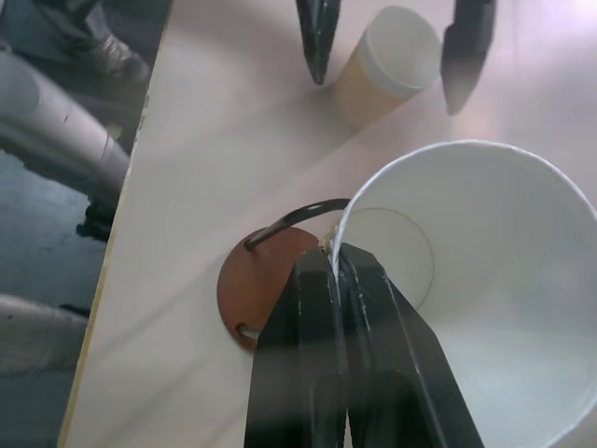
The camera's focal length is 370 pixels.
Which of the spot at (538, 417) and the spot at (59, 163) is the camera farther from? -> The spot at (59, 163)
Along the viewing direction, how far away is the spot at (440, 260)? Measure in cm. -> 15.1 cm
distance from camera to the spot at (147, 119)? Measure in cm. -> 29.5 cm
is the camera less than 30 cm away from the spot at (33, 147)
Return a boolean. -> False
